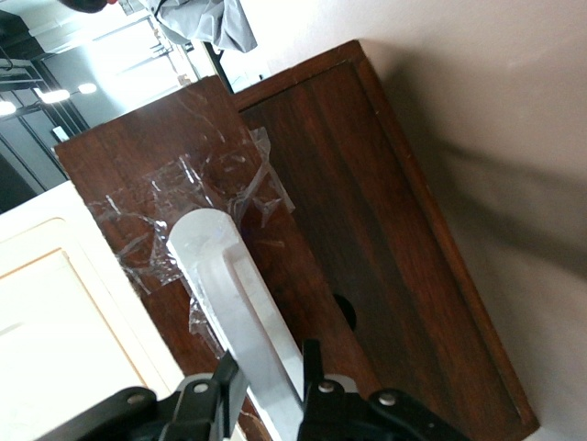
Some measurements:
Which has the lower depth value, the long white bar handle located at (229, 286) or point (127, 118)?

long white bar handle located at (229, 286)

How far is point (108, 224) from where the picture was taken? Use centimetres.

16

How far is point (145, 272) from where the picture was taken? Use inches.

6

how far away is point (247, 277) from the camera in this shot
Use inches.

6

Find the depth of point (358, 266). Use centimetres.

27

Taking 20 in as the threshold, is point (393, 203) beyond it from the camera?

no

